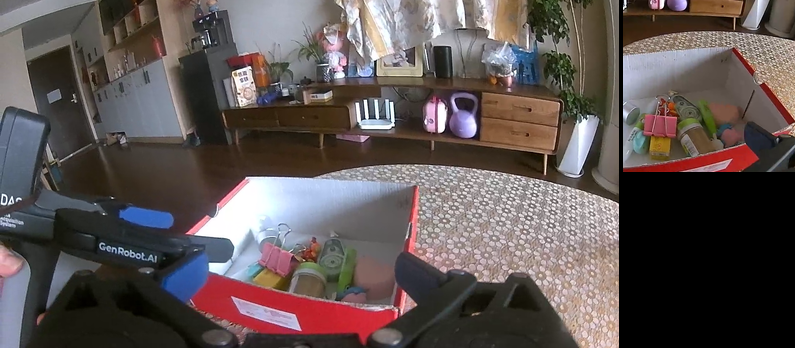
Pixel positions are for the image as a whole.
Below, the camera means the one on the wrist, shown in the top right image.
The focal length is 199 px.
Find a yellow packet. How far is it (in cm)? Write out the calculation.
Position in the image: (659, 146)
Opposite edges: (649, 147), (670, 148)
Size in pixels = sqrt((670 - 649)^2 + (148 - 147)^2) = 21 px
Actual size ≈ 3.1 cm
Depth = focal length * actual size / size in pixels = 199 * 3.1 / 21 = 29.4 cm
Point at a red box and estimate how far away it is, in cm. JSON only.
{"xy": [703, 164], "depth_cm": 22.0}
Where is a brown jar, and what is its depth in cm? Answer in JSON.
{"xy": [698, 137], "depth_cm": 29.5}
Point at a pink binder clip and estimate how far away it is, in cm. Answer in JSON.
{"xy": [660, 126], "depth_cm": 29.8}
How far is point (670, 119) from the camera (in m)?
0.299
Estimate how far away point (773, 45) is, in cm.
64.4
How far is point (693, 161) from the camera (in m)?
0.207
